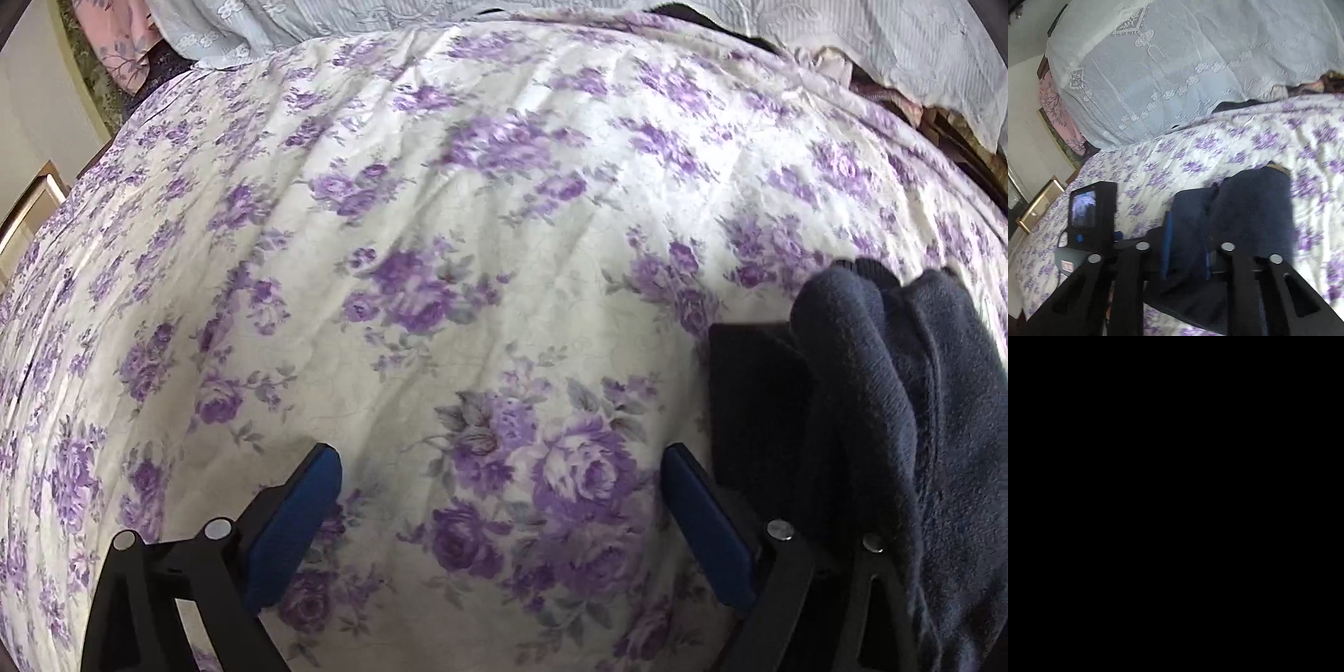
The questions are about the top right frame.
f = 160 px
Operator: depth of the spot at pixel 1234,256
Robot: 67 millimetres
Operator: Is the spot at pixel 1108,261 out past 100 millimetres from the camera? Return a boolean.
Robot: false
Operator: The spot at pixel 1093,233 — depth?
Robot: 143 millimetres
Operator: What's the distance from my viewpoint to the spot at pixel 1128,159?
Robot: 641 millimetres
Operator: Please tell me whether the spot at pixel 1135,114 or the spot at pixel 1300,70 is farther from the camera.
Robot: the spot at pixel 1135,114
